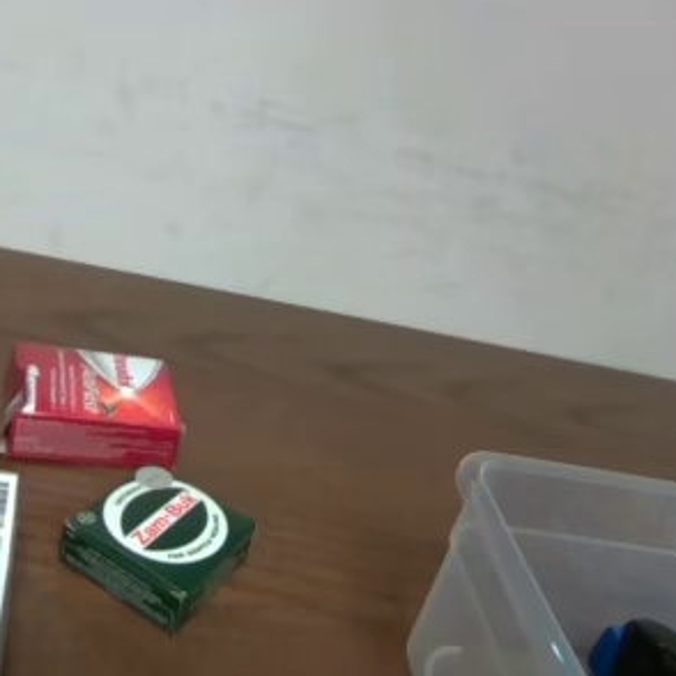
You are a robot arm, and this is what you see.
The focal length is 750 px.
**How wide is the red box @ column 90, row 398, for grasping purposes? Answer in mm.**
About 87 millimeters, judging by the image.

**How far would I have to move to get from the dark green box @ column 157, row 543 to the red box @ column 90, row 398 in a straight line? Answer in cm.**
Roughly 10.1 centimeters in a straight line.

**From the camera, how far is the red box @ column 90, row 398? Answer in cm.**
It's about 38.7 centimeters away.

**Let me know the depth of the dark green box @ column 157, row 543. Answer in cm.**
Approximately 31.9 centimeters.

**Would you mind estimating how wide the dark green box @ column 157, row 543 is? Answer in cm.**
That'd be about 6.3 centimeters.

